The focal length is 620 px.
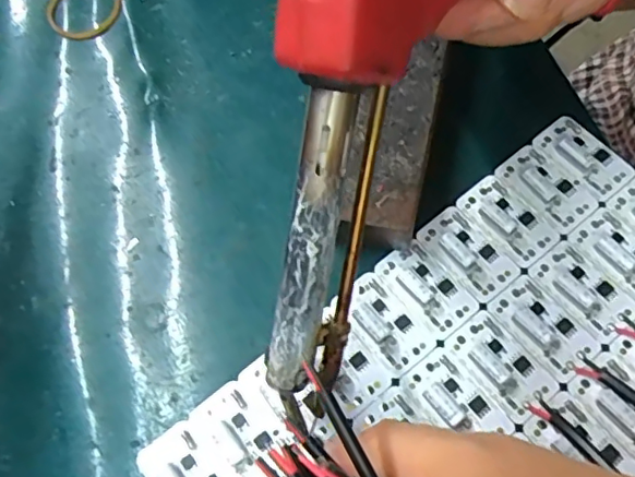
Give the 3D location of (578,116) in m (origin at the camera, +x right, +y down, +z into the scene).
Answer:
(0.101, -0.047, 0.237)

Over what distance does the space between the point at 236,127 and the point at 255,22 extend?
0.06 metres

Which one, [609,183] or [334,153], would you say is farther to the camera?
[609,183]

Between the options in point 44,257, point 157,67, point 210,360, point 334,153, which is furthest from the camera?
point 157,67

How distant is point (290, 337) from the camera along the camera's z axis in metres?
0.17

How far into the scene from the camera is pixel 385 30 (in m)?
0.14

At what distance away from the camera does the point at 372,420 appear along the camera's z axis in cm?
19.8

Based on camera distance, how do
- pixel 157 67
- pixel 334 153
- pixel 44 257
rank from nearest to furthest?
pixel 334 153 → pixel 44 257 → pixel 157 67

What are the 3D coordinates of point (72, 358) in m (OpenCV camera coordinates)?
(-0.084, 0.041, 0.214)

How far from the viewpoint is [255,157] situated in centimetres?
24.3

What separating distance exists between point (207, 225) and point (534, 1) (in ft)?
0.44

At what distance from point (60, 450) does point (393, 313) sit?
0.385 feet

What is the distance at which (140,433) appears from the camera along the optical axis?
202mm

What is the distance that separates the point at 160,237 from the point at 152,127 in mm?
50

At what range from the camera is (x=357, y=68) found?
141 millimetres

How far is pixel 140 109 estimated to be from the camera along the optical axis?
255 mm

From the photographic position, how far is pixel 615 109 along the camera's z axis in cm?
33.3

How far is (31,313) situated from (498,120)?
0.616 feet

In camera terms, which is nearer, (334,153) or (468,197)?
(334,153)

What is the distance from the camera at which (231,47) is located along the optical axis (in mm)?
267

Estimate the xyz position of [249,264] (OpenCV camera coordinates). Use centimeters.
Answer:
(-2.4, 0.9, 22.2)

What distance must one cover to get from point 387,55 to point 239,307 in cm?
10.7

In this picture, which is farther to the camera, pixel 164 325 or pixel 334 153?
pixel 164 325
